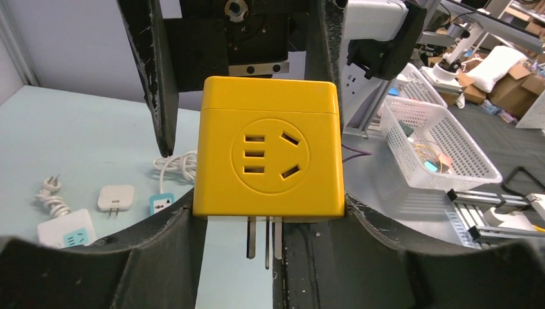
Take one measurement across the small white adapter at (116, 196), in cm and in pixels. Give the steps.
Physical size ~ 6.1 cm
Edge pixels: (116, 185), (116, 213)
Size in pixels = 213 - 185 = 28 px
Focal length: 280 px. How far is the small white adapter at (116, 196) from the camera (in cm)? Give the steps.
Distance = focal length * physical size / size in pixels = 280 * 6.1 / 28 = 61.0 cm
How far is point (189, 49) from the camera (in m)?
0.188
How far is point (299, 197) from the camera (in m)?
0.106
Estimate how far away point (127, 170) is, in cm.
64.0
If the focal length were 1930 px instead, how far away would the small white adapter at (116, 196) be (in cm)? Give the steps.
Distance = focal length * physical size / size in pixels = 1930 * 6.1 / 28 = 420.5 cm
